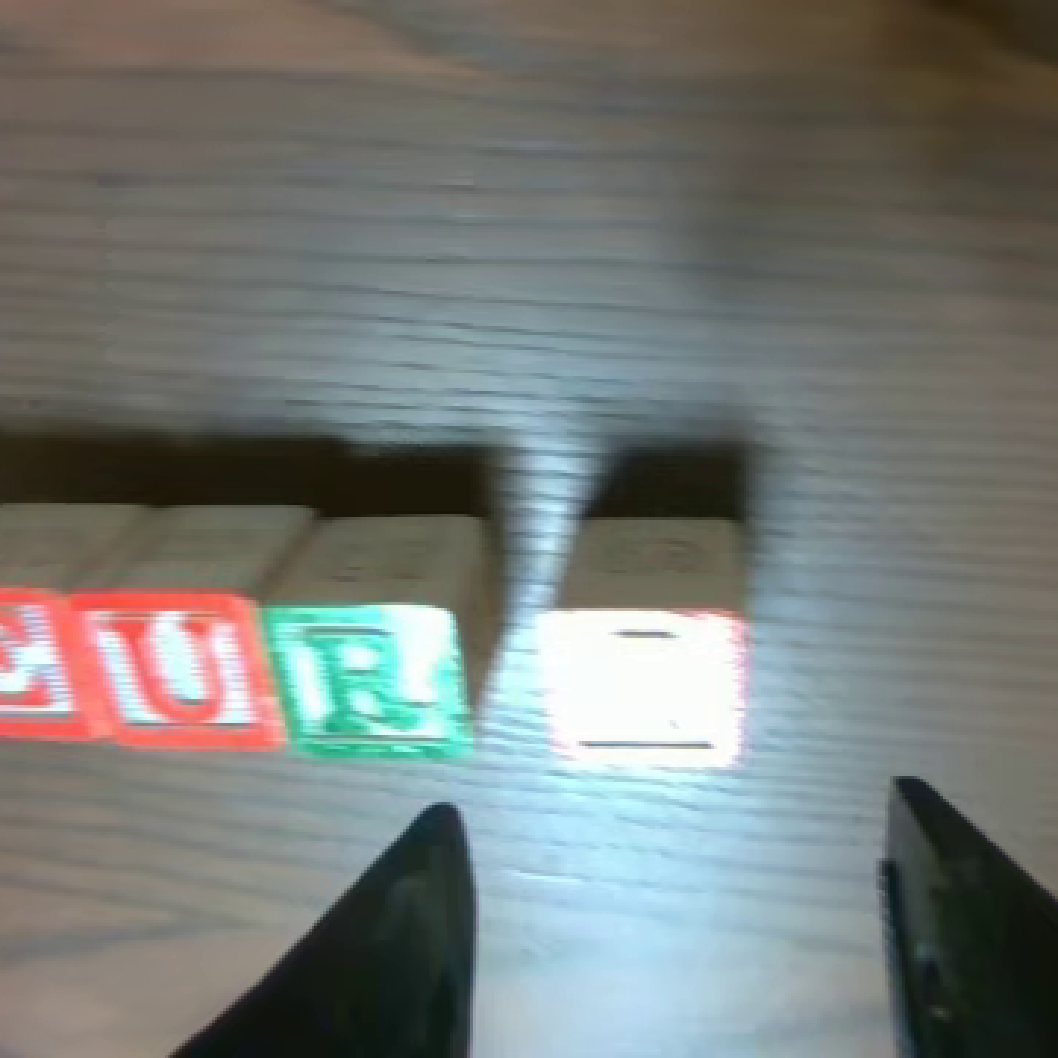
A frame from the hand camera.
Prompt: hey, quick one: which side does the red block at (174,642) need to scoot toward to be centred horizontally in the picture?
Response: right

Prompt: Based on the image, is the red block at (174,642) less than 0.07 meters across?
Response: yes

